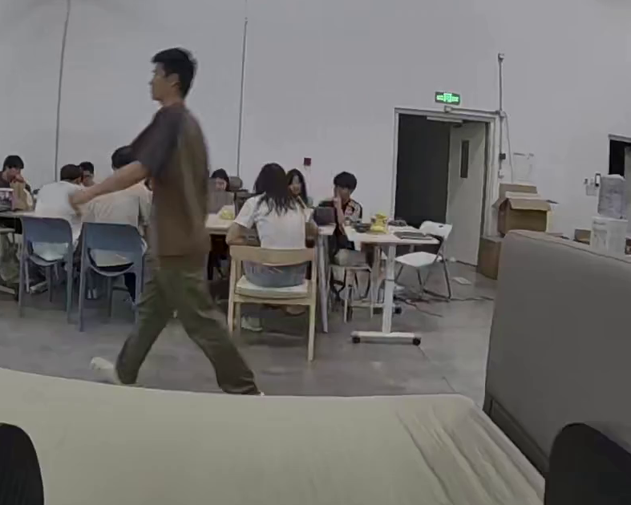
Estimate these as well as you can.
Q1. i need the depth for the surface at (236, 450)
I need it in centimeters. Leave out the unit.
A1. 100

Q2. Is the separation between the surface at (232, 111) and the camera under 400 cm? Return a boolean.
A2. false

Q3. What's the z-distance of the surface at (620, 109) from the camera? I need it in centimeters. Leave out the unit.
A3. 625

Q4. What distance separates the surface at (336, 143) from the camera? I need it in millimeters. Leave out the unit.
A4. 5877

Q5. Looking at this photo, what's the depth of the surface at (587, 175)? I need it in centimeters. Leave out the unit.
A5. 636

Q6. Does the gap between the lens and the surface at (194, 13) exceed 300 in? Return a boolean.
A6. false

